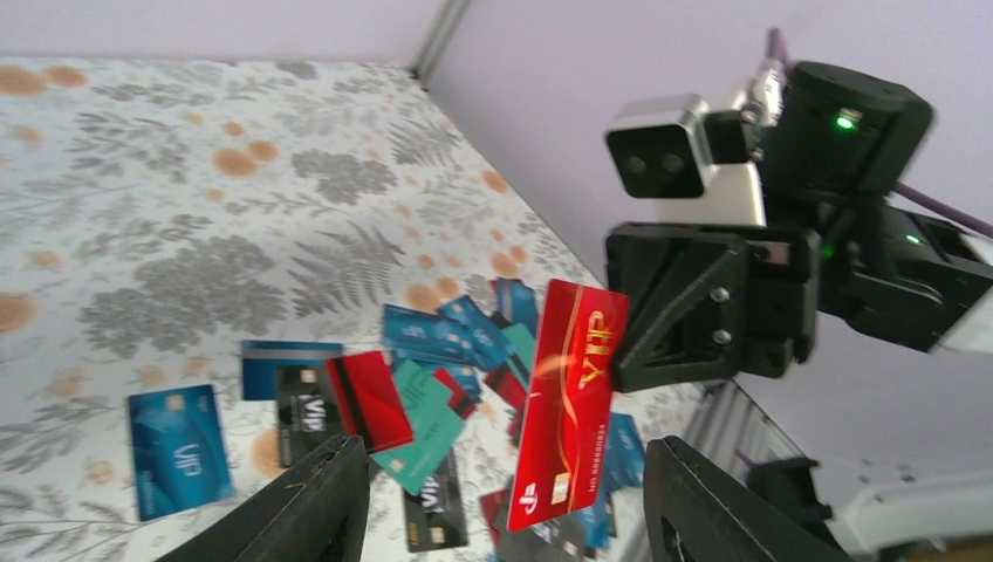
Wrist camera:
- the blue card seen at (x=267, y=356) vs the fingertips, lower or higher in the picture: Higher
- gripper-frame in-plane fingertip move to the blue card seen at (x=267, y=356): Left by 19.3 cm / down by 15.8 cm
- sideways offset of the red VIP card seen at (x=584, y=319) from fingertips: Right by 2.8 cm
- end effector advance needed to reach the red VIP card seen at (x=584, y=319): 8.8 cm
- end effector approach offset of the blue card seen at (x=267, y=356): 27.1 cm
